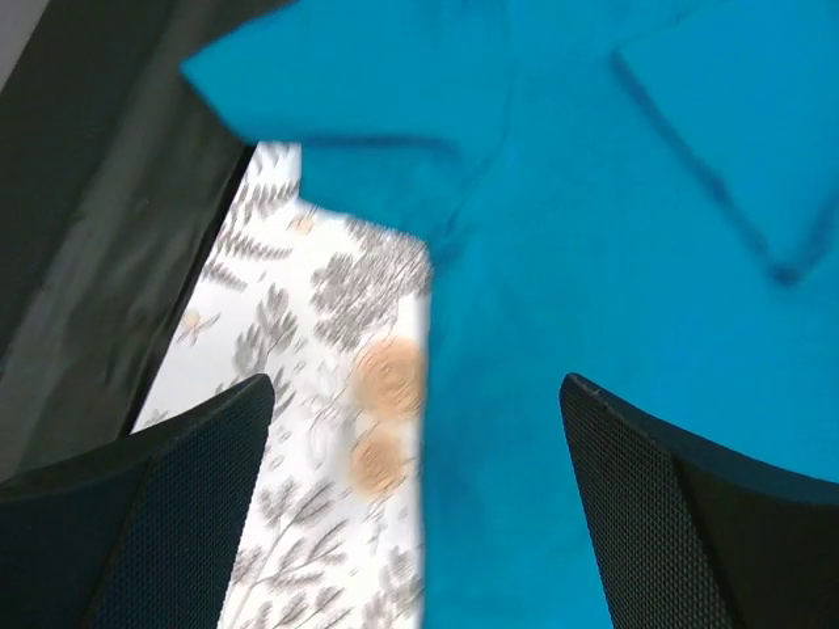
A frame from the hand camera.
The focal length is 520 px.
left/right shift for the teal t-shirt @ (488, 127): 3.8 centimetres right
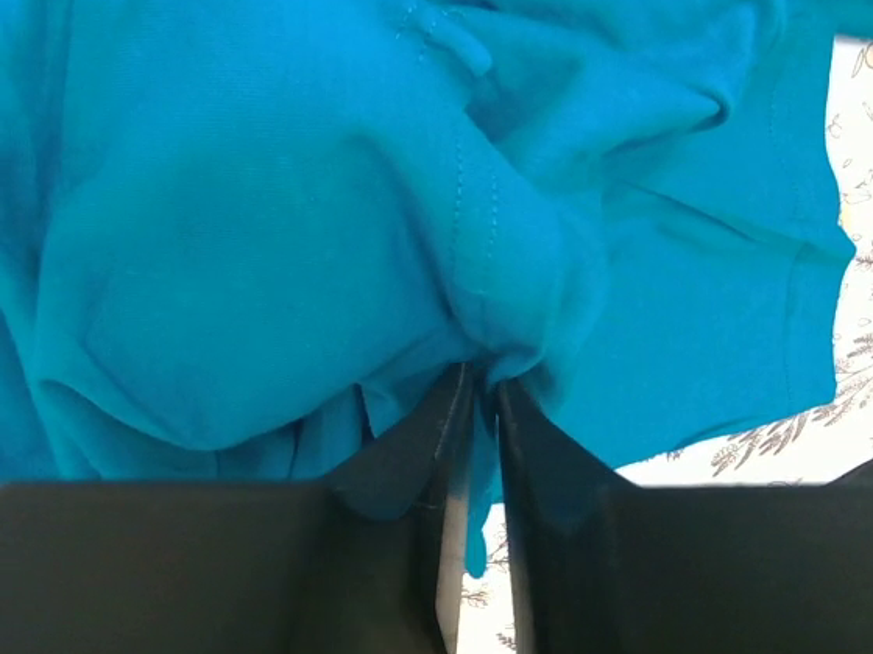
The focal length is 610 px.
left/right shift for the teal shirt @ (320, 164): 3.2 centimetres left
